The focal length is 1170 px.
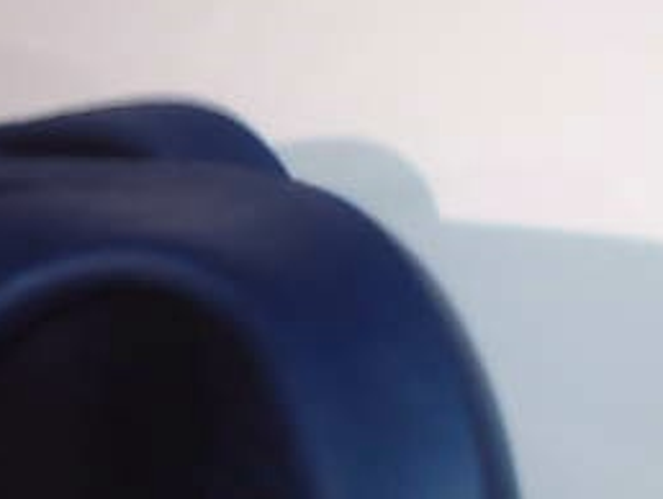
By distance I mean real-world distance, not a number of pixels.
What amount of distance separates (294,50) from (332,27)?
15mm

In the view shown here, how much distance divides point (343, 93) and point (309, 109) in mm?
13

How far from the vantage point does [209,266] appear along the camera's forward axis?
0.336 ft

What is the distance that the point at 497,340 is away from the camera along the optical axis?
10.62 inches

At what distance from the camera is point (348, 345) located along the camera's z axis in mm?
94

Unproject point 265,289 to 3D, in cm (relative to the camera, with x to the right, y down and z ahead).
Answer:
(-0.5, 0.3, 9.8)

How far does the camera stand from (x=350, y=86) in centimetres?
33.2

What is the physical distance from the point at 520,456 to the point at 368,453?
0.173m

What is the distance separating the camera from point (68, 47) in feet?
1.456

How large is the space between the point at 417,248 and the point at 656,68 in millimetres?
75

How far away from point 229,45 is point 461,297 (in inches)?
5.27

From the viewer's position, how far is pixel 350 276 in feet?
0.325

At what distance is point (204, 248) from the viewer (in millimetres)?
105

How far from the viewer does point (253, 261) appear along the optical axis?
101 mm

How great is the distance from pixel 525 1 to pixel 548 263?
70 millimetres

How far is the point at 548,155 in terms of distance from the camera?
0.274m

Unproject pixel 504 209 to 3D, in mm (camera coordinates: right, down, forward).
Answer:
(41, -10, 279)

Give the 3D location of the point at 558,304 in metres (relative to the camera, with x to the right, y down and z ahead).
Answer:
(0.051, 0.012, 0.260)
